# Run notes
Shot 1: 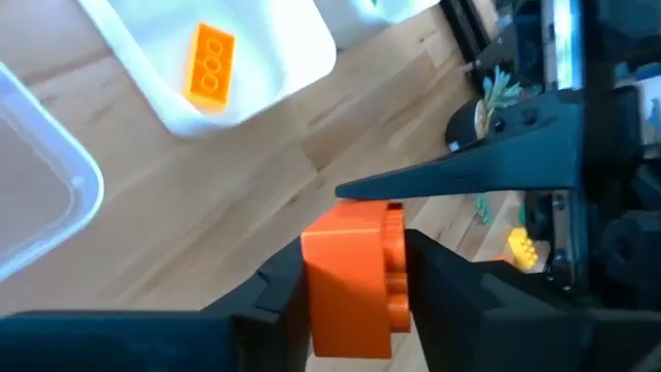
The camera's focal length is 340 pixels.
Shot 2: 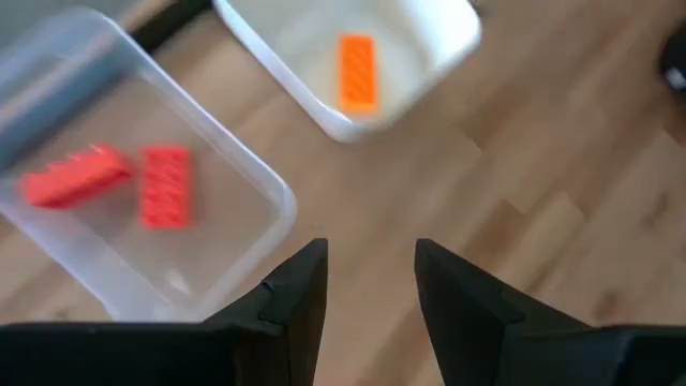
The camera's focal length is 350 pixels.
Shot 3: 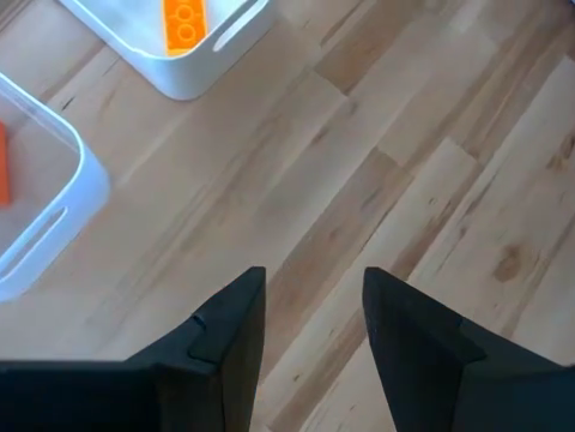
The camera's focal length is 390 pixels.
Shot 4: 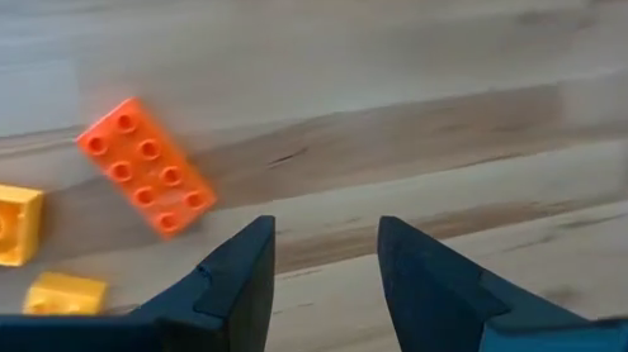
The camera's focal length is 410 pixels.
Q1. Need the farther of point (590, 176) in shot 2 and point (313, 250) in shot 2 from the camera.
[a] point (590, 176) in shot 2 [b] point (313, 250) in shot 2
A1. [a] point (590, 176) in shot 2

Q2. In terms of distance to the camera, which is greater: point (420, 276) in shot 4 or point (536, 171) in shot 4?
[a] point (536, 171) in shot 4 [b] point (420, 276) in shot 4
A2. [a] point (536, 171) in shot 4

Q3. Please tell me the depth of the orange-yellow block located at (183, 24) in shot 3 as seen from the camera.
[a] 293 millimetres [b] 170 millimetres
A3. [a] 293 millimetres

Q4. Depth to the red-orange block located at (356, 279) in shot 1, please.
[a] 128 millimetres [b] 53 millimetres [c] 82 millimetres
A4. [c] 82 millimetres

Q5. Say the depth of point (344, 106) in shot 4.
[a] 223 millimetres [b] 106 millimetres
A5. [a] 223 millimetres

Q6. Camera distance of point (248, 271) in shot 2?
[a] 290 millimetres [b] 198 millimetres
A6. [a] 290 millimetres

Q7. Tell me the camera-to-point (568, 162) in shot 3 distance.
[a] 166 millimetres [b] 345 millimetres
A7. [b] 345 millimetres

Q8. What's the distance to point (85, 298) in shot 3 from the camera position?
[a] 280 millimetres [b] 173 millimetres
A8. [a] 280 millimetres

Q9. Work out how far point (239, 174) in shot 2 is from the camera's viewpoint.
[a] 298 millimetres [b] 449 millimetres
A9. [a] 298 millimetres

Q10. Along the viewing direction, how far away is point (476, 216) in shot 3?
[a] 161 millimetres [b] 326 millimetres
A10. [b] 326 millimetres

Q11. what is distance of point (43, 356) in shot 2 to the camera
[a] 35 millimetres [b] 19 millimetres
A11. [a] 35 millimetres

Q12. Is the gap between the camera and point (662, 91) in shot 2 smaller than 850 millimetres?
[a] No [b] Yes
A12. [b] Yes

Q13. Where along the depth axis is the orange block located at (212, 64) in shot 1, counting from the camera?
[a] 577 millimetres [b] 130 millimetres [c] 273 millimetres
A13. [c] 273 millimetres

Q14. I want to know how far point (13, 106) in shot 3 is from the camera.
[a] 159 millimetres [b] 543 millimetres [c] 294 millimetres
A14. [c] 294 millimetres

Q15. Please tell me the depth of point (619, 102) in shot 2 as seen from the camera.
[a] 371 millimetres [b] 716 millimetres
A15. [a] 371 millimetres

